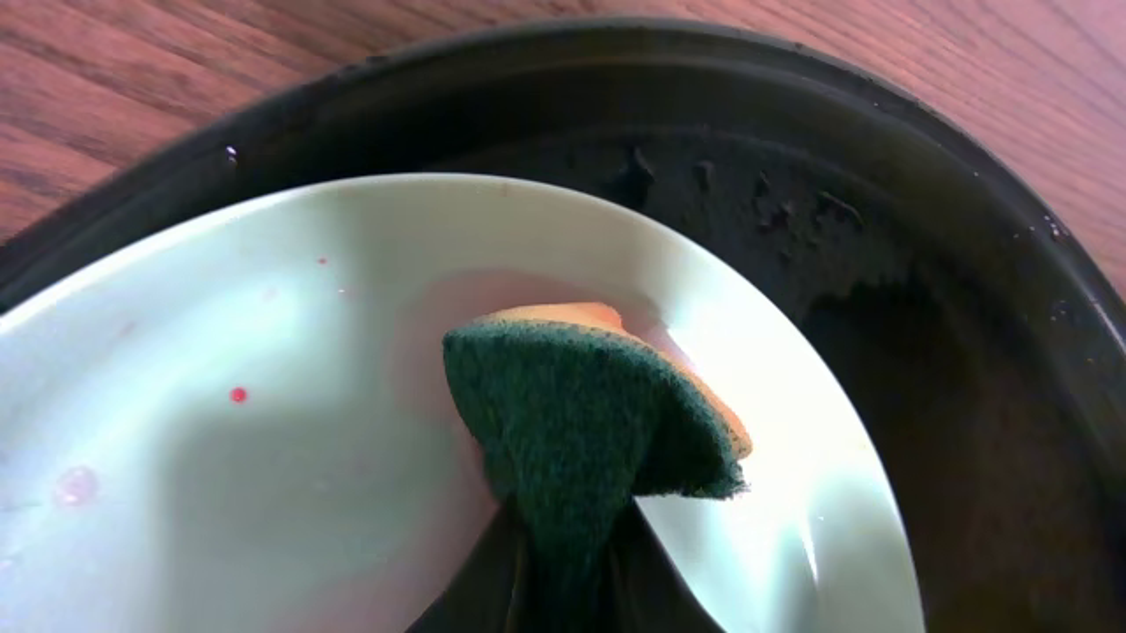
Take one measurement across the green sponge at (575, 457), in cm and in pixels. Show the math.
Actual size ≈ 3.7 cm
Endpoints: (493, 488), (720, 403)
Size in the image = √((720 − 493)² + (488 − 403)²) = 242 px
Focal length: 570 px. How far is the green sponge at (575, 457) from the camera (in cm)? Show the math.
Depth = focal length × actual size / size in the image = 570 × 3.7 / 242 = 8.7 cm
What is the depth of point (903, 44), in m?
0.192
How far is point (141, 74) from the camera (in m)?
0.101
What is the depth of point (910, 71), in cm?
19.1
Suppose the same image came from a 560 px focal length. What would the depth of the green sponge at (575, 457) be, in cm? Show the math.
Depth = focal length × actual size / size in the image = 560 × 3.7 / 242 = 8.6 cm
